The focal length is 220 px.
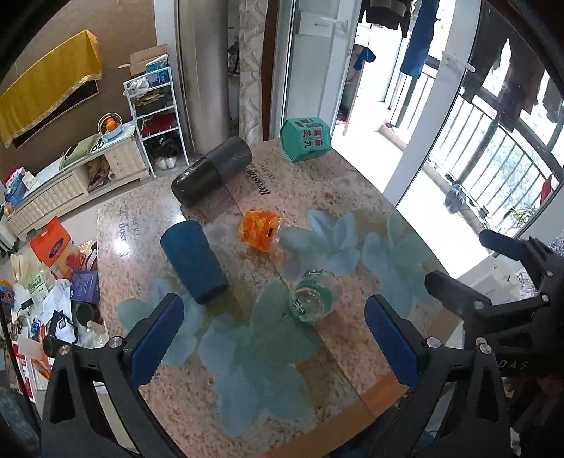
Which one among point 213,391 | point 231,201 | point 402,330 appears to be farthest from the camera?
point 231,201

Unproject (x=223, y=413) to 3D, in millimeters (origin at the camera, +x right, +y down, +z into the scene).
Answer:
(-76, 250, 218)

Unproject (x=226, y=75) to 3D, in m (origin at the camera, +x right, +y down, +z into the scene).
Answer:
(-0.363, -1.122, 1.199)

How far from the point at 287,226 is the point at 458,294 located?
32.7 centimetres

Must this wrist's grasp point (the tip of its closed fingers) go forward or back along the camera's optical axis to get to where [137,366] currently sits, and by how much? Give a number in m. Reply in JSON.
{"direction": "back", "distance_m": 0.073}

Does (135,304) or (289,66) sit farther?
(289,66)

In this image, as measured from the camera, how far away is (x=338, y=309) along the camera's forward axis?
12.56 inches

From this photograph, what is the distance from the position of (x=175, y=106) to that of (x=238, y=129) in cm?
54.2

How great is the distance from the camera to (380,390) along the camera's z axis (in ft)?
0.796

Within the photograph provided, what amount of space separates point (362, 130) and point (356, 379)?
242.1 cm

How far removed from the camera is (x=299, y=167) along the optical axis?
49.9 cm

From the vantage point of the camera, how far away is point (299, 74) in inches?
49.41

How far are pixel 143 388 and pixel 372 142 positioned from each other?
2503 millimetres

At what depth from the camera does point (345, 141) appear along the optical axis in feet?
6.354

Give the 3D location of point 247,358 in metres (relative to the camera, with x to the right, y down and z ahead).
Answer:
(-0.042, 0.176, 0.270)

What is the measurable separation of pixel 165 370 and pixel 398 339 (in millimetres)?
318

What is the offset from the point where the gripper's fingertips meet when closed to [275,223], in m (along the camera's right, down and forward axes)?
(-0.003, -0.051, 0.192)

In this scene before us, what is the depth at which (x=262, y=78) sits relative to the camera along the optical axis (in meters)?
1.193

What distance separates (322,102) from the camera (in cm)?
95.0

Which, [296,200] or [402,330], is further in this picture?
[296,200]

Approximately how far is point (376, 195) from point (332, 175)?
118mm

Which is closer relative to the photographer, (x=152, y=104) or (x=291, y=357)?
(x=291, y=357)

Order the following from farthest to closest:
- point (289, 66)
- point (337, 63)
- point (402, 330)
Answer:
point (289, 66) > point (337, 63) > point (402, 330)

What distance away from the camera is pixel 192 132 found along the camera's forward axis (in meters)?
1.445

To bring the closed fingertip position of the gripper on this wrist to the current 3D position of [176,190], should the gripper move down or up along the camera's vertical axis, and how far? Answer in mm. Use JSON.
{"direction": "up", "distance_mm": 116}

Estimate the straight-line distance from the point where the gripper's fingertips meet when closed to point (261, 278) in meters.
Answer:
0.215

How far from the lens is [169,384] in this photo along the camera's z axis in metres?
0.231
